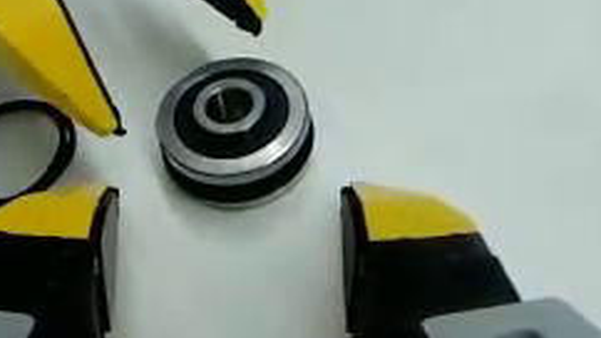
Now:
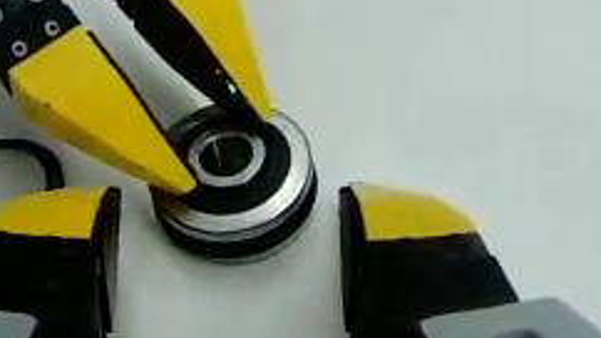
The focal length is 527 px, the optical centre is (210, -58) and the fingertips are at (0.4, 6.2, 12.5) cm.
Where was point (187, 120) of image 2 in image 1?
[196, 73]
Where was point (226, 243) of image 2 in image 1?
[225, 186]
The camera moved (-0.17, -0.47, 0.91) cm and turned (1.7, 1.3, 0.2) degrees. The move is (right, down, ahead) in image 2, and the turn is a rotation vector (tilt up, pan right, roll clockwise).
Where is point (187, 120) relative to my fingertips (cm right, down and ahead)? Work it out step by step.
In image 1: (196, 73)
Lens distortion: too large to triangulate
Depth ≈ 13.5 cm
Right of the camera ≈ -0.6 cm
Down from the camera ≈ 4.8 cm
Offset = (right, down, depth) − fingertips = (-0.6, 4.8, 13.5) − (0.4, 6.2, 12.5) = (-1.0, -1.4, 1.0) cm
Would the fingertips close on that exact spot? maybe
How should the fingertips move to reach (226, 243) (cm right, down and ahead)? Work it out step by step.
In image 1: (225, 186)
Lens distortion: too large to triangulate
Depth ≈ 10.9 cm
Right of the camera ≈ 0.4 cm
Down from the camera ≈ 7.0 cm
Offset = (right, down, depth) − fingertips = (0.4, 7.0, 10.9) − (0.4, 6.2, 12.5) = (0.0, 0.8, -1.6) cm
Would the fingertips close on that exact spot? yes
